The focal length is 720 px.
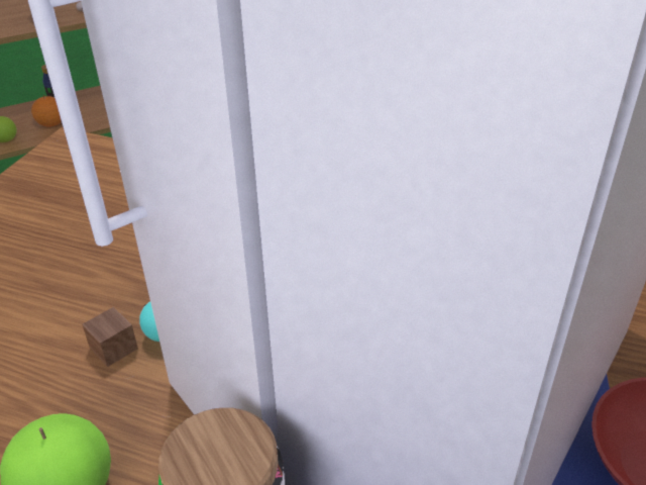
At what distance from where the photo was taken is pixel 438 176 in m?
0.274

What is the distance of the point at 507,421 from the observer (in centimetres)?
32.8

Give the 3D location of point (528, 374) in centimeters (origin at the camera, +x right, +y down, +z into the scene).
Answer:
(8.8, 5.7, 30.3)

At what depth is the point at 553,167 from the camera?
242 millimetres

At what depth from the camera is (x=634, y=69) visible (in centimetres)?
21.4

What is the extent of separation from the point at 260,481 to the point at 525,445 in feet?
0.500

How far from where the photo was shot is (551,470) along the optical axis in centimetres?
48.9

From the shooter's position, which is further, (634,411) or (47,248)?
(47,248)

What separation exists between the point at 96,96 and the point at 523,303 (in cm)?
200.2

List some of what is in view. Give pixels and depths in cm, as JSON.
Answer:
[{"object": "cube", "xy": [110, 336], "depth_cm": 63.0}]

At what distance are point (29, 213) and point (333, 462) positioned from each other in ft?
1.739

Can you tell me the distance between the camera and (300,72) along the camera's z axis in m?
0.288

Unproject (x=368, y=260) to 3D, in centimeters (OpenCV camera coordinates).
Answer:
(2.1, 0.8, 32.4)

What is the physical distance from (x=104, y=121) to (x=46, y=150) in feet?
3.636

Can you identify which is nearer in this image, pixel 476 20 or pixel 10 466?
pixel 476 20

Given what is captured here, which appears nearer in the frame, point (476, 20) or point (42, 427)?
point (476, 20)

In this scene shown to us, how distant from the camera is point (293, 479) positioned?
0.492 m

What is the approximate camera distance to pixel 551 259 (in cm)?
26.3
